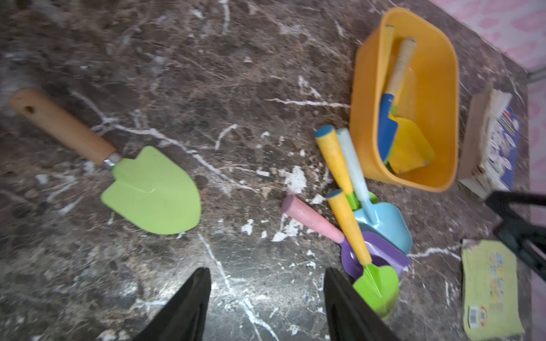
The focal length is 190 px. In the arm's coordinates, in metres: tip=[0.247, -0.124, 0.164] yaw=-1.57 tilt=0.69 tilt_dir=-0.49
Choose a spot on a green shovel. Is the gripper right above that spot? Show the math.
Green shovel: pixel (374, 284)
Going straight down, the gripper lands at: (222, 228)
Offset right in the picture ≈ 0.207 m
Offset up in the picture ≈ -0.077 m
Picture right, in the arm's axes = (cos(yaw), sin(yaw)) = (cos(-1.57), sin(-1.57)) = (0.001, -1.000)
Picture up, in the arm's axes = (-sin(yaw), cos(yaw)) = (1.000, 0.001)
Move = offset right × picture right + offset up × picture up = 0.207 × (0.001, -1.000) + (-0.077) × (1.000, 0.001) = (-0.077, -0.207) m
New position = tip + move = (0.247, -0.124) + (-0.077, -0.207) = (0.170, -0.331) m
Length of the move = √((-0.077)² + (-0.207)²) = 0.221 m
Lined up (within 0.02 m)? 0.221 ≥ 0.02, so no
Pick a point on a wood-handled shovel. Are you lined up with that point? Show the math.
Wood-handled shovel: pixel (150, 191)
Going straight down, the gripper lands at: (222, 228)
Offset right in the picture ≈ -0.080 m
Offset up in the picture ≈ 0.042 m
Picture right, in the arm's axes = (cos(yaw), sin(yaw)) = (cos(-1.57), sin(-1.57)) = (0.001, -1.000)
Picture up, in the arm's axes = (-sin(yaw), cos(yaw)) = (1.000, 0.001)
Move = offset right × picture right + offset up × picture up = -0.080 × (0.001, -1.000) + 0.042 × (1.000, 0.001) = (0.042, 0.080) m
New position = tip + move = (0.247, -0.124) + (0.042, 0.080) = (0.289, -0.044) m
Length of the move = √(0.042² + 0.080²) = 0.090 m
Lined up (within 0.02 m)? 0.090 ≥ 0.02, so no
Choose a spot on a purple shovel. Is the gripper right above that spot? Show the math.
Purple shovel: pixel (381, 251)
Going straight down, the gripper lands at: (222, 228)
Offset right in the picture ≈ 0.228 m
Offset up in the picture ≈ -0.039 m
Picture right, in the arm's axes = (cos(yaw), sin(yaw)) = (cos(-1.57), sin(-1.57)) = (0.001, -1.000)
Picture up, in the arm's axes = (-sin(yaw), cos(yaw)) = (1.000, 0.001)
Move = offset right × picture right + offset up × picture up = 0.228 × (0.001, -1.000) + (-0.039) × (1.000, 0.001) = (-0.039, -0.228) m
New position = tip + move = (0.247, -0.124) + (-0.039, -0.228) = (0.208, -0.352) m
Length of the move = √((-0.039)² + (-0.228)²) = 0.231 m
Lined up (within 0.02 m)? 0.231 ≥ 0.02, so no
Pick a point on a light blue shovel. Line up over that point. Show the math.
Light blue shovel: pixel (384, 222)
Going straight down, the gripper lands at: (222, 228)
Offset right in the picture ≈ 0.230 m
Offset up in the picture ≈ 0.001 m
Picture right, in the arm's axes = (cos(yaw), sin(yaw)) = (cos(-1.57), sin(-1.57)) = (0.001, -1.000)
Picture up, in the arm's axes = (-sin(yaw), cos(yaw)) = (1.000, 0.001)
Move = offset right × picture right + offset up × picture up = 0.230 × (0.001, -1.000) + 0.001 × (1.000, 0.001) = (0.001, -0.230) m
New position = tip + move = (0.247, -0.124) + (0.001, -0.230) = (0.248, -0.354) m
Length of the move = √(0.001² + (-0.230)²) = 0.230 m
Lined up before the move (within 0.02 m)? 0.230 ≥ 0.02, so no
